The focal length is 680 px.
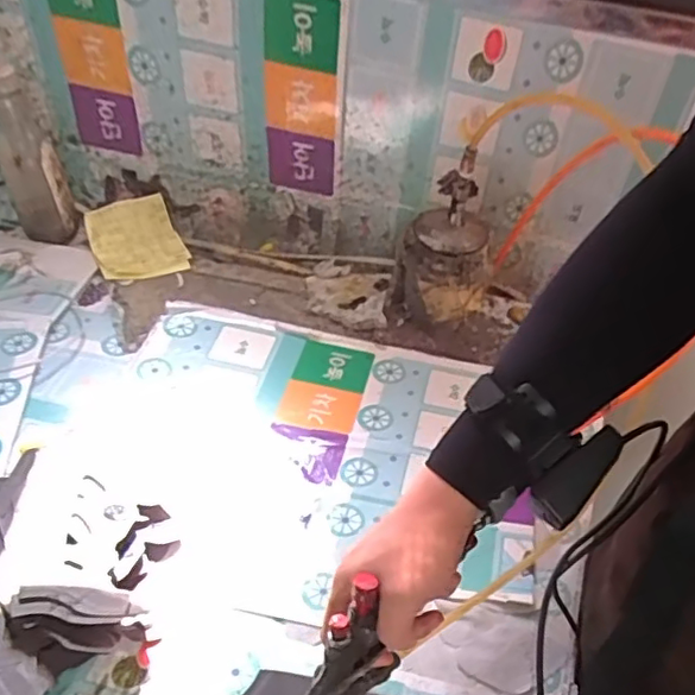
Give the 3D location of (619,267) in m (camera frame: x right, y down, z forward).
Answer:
(0.166, -0.042, 0.424)

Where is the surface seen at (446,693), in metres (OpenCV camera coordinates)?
(0.084, 0.292, 0.515)

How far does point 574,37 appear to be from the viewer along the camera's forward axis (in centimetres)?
81.1

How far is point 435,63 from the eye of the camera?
0.872m

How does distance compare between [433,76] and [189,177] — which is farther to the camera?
[189,177]

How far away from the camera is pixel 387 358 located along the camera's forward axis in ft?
2.809

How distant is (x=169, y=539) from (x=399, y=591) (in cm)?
30.8

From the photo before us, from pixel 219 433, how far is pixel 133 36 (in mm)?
509

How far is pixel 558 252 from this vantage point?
3.123ft

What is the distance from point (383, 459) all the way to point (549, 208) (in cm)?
40.4

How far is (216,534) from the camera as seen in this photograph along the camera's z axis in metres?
0.637

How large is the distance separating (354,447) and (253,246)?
16.00 inches

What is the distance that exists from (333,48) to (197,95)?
18.4cm

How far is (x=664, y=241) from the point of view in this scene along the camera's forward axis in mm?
414

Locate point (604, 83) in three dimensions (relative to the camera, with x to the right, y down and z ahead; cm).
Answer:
(28.7, -27.3, 82.2)

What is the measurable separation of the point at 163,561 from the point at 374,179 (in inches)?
22.44

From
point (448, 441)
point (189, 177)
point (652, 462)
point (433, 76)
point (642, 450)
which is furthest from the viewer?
point (189, 177)

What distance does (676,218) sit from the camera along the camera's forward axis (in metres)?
0.412

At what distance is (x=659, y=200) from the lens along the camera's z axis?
42.3 cm

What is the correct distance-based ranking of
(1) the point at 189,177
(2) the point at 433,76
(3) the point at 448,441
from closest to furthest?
(3) the point at 448,441 < (2) the point at 433,76 < (1) the point at 189,177

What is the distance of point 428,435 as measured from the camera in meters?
0.755

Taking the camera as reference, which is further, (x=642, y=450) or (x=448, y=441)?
(x=642, y=450)

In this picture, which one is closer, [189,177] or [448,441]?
[448,441]
